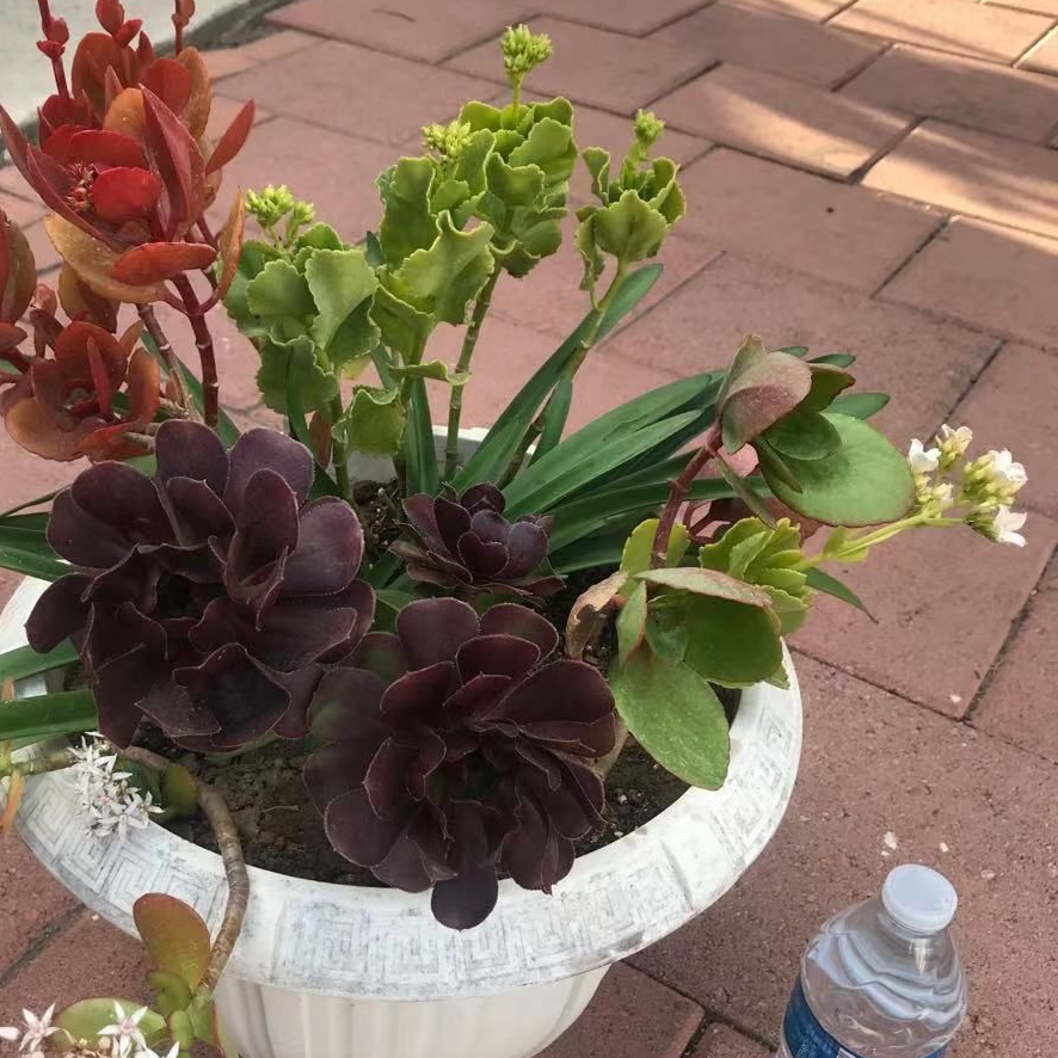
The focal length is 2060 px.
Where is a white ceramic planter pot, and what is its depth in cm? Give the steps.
Location: (388, 952)
Endpoints: (85, 986), (732, 884)
Span in pixels = sqrt((732 - 85)**2 + (986 - 884)**2) = 655 px
Physical span ~ 24.1 cm
Depth = focal length * physical span / span in pixels = 2060 * 24.1 / 655 = 75.8 cm
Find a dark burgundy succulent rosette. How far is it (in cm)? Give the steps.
Location: (204, 588)
Endpoints: (38, 650), (349, 505)
Span in pixels = sqrt((349 - 38)**2 + (650 - 505)**2) = 343 px
Physical span ~ 11.2 cm
Depth = focal length * physical span / span in pixels = 2060 * 11.2 / 343 = 67.3 cm
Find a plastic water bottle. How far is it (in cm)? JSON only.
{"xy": [859, 1049], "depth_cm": 84.2}
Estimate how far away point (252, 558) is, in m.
0.669
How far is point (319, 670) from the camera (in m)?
0.693
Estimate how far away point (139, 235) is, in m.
0.650
